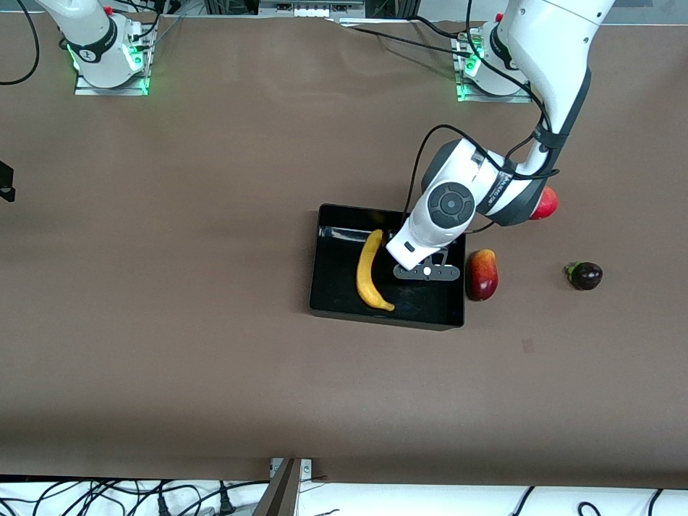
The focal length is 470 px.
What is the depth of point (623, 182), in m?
1.18
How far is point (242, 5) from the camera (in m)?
2.34
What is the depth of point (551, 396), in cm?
100.6
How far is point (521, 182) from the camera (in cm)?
72.7
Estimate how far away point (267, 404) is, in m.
1.01
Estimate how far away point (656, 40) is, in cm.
131.3
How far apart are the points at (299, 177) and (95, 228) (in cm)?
50.8
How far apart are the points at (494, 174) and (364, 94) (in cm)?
61.5
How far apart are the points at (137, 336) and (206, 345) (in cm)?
15.6
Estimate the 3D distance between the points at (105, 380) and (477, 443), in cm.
79.7
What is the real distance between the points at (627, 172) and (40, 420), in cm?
148.7
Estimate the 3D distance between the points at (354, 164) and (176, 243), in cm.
48.0
